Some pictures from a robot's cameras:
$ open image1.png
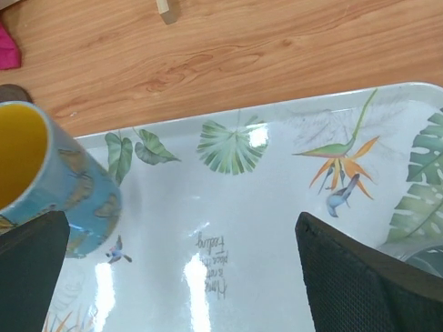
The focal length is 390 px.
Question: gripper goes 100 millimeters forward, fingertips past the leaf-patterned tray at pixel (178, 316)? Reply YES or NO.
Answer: YES

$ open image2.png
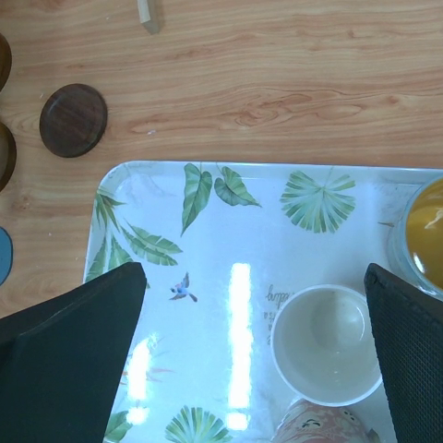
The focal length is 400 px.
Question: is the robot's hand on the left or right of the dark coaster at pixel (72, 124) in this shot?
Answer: Right

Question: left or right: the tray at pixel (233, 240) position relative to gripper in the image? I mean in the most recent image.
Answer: Left

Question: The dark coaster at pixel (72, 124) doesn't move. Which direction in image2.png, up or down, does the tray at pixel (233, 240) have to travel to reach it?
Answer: Up

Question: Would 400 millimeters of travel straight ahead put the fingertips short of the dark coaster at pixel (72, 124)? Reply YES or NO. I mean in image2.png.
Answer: NO

